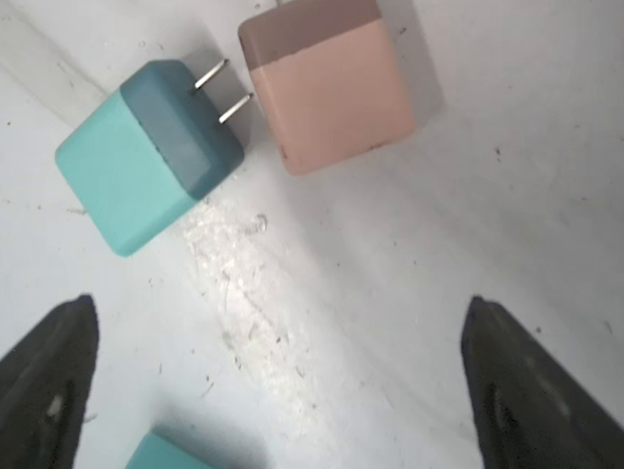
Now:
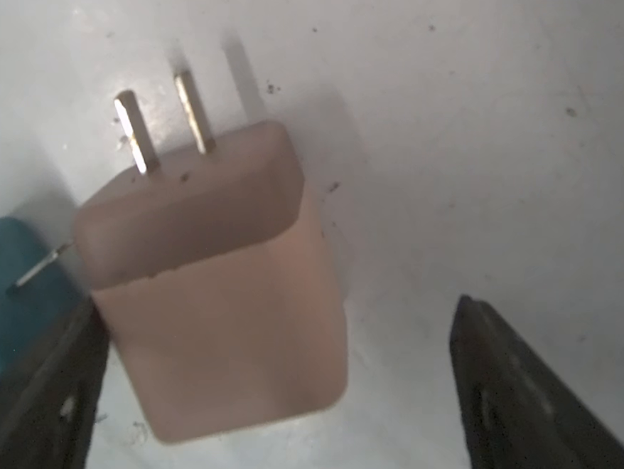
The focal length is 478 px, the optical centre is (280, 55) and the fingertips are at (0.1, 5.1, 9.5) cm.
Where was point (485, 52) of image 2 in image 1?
out of view
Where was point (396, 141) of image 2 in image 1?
out of view
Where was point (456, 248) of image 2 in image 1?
[487, 66]
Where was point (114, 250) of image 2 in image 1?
[266, 41]
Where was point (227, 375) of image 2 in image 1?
[341, 117]
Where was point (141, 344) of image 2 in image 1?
[283, 103]
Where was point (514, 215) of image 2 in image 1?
[525, 42]
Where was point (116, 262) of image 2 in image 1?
[268, 47]
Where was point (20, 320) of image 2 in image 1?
[199, 109]
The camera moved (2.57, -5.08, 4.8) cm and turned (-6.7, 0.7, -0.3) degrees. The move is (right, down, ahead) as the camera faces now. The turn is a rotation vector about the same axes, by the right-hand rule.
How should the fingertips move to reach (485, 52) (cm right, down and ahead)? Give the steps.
Same point in image 1: out of view, so can't triangulate
Depth by eye ≈ 9.6 cm
Right of the camera = (x − centre x) × depth ÷ focal length = (485 − 280) × 9.6 ÷ 478 = 4.1 cm
Down from the camera = (y − centre y) × depth ÷ focal length = (52 − 55) × 9.6 ÷ 478 = -0.1 cm
From the fingertips = (right, down, depth) − fingertips = (4.1, -0.1, 9.6) − (0.1, 5.1, 9.5) = (4.0, -5.2, 0.1) cm
Between the fingers? no
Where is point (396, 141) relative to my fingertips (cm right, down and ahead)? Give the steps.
Same point in image 1: out of view, so can't triangulate
Depth by eye ≈ 10.0 cm
Right of the camera = (x − centre x) × depth ÷ focal length = (396 − 280) × 10.0 ÷ 478 = 2.4 cm
Down from the camera = (y − centre y) × depth ÷ focal length = (141 − 55) × 10.0 ÷ 478 = 1.8 cm
From the fingertips = (right, down, depth) − fingertips = (2.4, 1.8, 10.0) − (0.1, 5.1, 9.5) = (2.3, -3.3, 0.5) cm
Between the fingers? no
